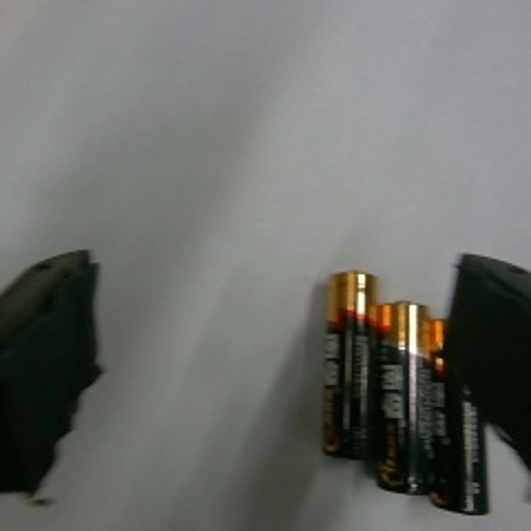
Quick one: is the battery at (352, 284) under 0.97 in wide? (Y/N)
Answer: Y
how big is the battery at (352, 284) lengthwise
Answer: 1.9 in, roughly.
